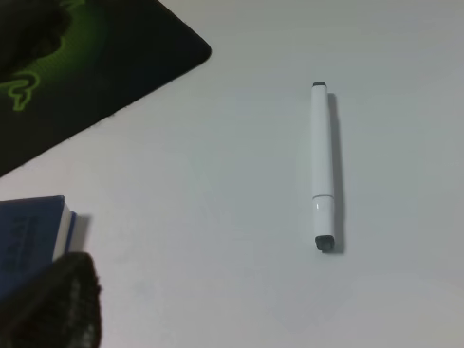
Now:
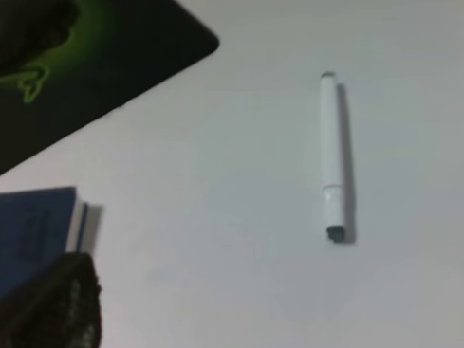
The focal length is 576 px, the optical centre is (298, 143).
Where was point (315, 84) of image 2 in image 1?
[306, 94]
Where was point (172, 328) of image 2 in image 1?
[158, 339]
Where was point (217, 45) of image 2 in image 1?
[209, 55]
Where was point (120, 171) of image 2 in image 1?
[109, 180]
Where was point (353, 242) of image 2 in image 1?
[342, 252]
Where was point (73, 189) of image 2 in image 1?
[61, 198]
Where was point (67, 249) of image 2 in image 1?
[54, 258]
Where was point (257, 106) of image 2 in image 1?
[248, 115]
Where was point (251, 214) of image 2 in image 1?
[241, 224]
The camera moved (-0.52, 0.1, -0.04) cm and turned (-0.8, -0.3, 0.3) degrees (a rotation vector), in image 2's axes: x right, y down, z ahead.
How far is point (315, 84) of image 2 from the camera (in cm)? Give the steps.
Match in image 1: (306, 94)
Lens distortion: small
Corrected for the turn = (306, 94) rotated by (0.8, 0.3, -0.3) degrees = (309, 86)
Shift in x = 309 − 315 = -6 px, too small to triangulate
Depth by eye ≈ 50.3 cm
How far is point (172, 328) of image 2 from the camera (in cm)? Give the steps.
Match in image 1: (158, 339)
Lens distortion: small
Corrected for the turn = (158, 339) rotated by (0.8, 0.3, -0.3) degrees = (163, 331)
Shift in x = 163 − 172 = -9 px, too small to triangulate
Depth by eye ≈ 37.7 cm
